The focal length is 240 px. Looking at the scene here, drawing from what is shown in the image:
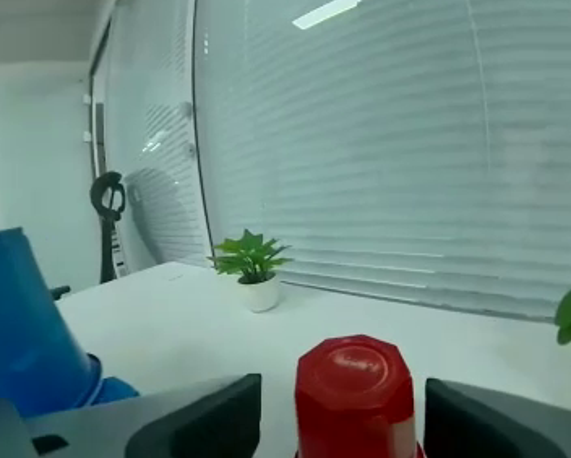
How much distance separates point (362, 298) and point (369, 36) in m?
0.349

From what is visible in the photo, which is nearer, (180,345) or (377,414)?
(377,414)

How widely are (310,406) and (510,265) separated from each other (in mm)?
271

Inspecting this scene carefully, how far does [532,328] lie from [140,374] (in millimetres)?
404

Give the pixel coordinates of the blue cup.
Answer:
(7,317)

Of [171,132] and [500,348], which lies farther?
[171,132]

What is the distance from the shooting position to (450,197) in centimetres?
24.0

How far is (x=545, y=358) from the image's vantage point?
11.4 cm

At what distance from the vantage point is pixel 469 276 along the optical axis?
0.232 m

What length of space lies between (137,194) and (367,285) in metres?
1.016

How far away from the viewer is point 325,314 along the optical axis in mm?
283

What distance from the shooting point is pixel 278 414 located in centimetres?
14.6

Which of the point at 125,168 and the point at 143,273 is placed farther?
the point at 125,168

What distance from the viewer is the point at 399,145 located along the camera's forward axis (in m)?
0.274

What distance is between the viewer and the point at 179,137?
25.35 inches

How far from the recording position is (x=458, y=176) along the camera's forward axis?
23.1cm

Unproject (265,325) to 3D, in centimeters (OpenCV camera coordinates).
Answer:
(-2.7, 11.3, 28.1)

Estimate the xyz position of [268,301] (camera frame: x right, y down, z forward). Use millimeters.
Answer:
(-25, 96, 323)
